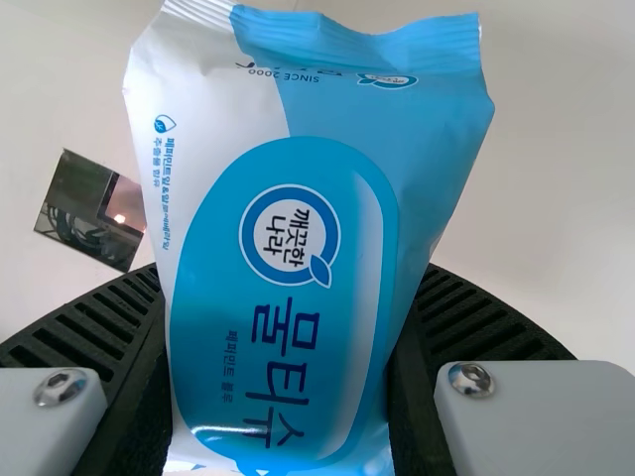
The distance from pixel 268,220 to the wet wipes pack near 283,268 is 10 mm.
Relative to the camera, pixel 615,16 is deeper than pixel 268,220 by 155 mm.
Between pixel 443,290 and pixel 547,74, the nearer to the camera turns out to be pixel 443,290.
